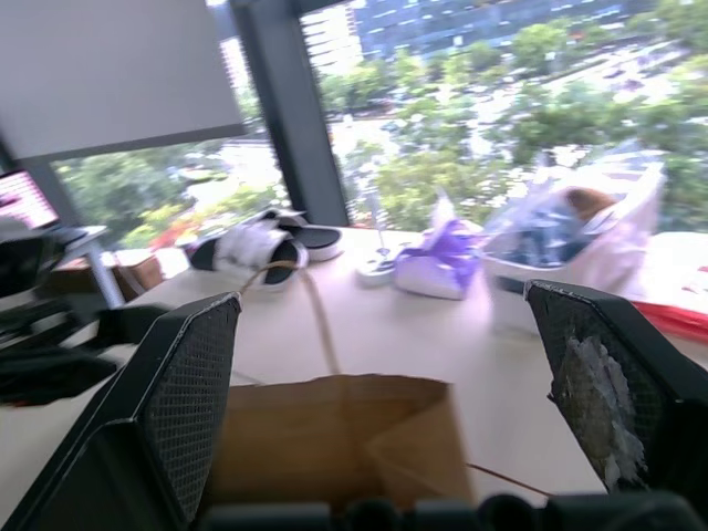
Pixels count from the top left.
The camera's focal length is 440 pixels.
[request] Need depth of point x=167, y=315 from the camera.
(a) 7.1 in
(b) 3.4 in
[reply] (b)
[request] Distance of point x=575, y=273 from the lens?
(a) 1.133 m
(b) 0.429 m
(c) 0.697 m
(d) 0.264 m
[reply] (b)
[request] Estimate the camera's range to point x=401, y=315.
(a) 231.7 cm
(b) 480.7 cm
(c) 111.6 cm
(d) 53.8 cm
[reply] (d)
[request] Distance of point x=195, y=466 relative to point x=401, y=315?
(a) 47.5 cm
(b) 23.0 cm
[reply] (a)
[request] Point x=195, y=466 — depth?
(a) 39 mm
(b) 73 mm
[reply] (b)
